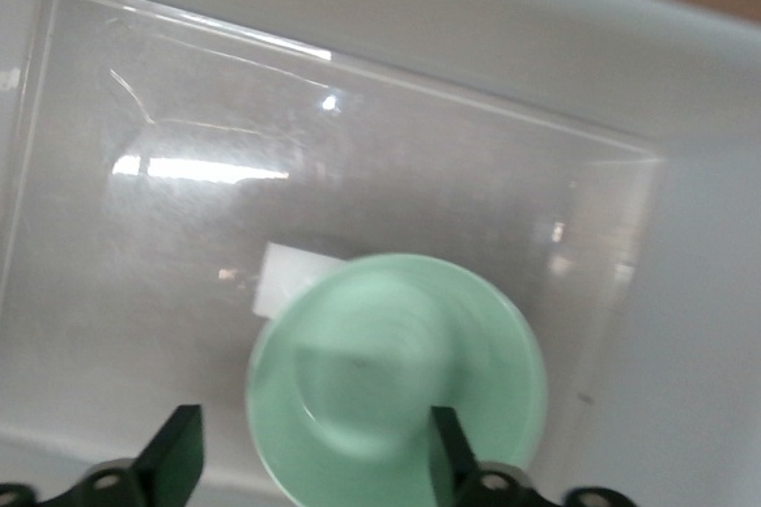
### How far would my fingertips travel in a straight line to get to the white sticker? No need to be exact. Reply in plain English.
About 99 mm.

### In this image, how far are the gripper's fingertips from the bowl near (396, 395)? No need to be exact. Reply in plain English.
roughly 99 mm

